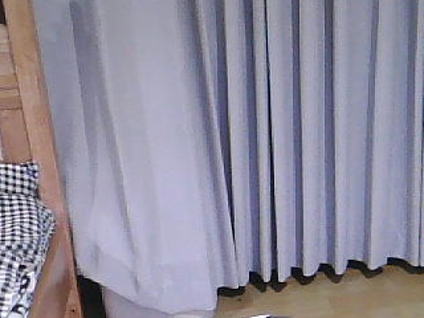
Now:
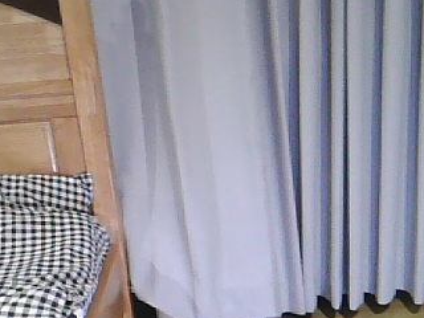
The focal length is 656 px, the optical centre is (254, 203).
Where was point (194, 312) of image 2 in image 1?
[135, 287]
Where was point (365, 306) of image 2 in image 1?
[292, 279]
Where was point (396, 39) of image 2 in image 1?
[310, 36]
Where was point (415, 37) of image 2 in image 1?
[327, 35]
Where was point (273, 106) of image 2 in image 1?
[203, 98]
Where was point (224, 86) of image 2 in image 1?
[157, 80]
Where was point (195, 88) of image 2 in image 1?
[130, 81]
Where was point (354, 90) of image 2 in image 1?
[275, 83]
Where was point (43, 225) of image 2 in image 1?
out of view
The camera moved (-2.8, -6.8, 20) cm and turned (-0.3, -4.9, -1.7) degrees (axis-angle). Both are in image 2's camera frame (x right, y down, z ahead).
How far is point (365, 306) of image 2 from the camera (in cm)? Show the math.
Match in image 1: (292, 279)
Lens distortion: small
With the camera's turn undone = (292, 279) rotated by (0.3, 4.9, 1.7) degrees = (346, 278)
Disparity in y = 278 − 306 = -28 px
Pixels from centre = 278 − 203 = 75 px
Depth = (focal length × move down − pixels from centre × move ahead) ÷ disparity = (656 × (-6.8) − 75 × 20) ÷ (-28) = (-4460.8 − 1500) ÷ (-28) = -5960.8 ÷ (-28) = 212.9 cm
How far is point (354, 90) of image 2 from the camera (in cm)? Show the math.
Match in image 1: (275, 83)
Lens distortion: small
With the camera's turn undone = (275, 83) rotated by (0.3, 4.9, 1.7) degrees = (335, 80)
Disparity in x = 335 − 354 = -19 px
Pixels from centre = 335 − 254 = 81 px
Depth = (focal length × move right − pixels from centre × move ahead) ÷ disparity = (656 × (-2.8) − 81 × 20) ÷ (-19) = (-1836.8 − 1620) ÷ (-19) = -3456.8 ÷ (-19) = 181.9 cm
